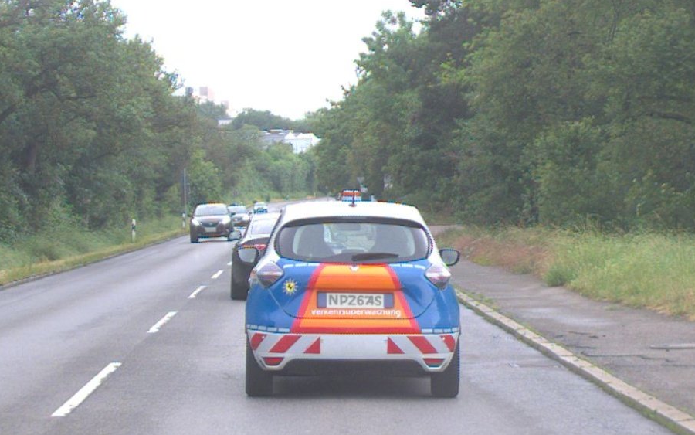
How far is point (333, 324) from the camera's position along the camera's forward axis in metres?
19.8

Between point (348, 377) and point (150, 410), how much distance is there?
1.59m

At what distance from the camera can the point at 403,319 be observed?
64.9 feet

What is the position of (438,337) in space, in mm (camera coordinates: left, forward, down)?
(-678, 19774, 887)

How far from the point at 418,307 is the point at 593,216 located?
35.8 m

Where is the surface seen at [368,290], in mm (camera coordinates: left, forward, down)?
(-157, 19863, 539)

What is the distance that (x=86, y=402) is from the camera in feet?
65.8

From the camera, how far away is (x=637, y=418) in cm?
1882

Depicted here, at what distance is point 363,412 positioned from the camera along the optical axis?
19.3 metres

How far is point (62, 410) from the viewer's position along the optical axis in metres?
19.5

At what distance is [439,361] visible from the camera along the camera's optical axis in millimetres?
19773

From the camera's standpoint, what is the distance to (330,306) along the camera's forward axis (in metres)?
19.9

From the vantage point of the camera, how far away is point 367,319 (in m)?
19.8

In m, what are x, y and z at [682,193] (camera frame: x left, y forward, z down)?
(-7.32, 57.94, -0.53)
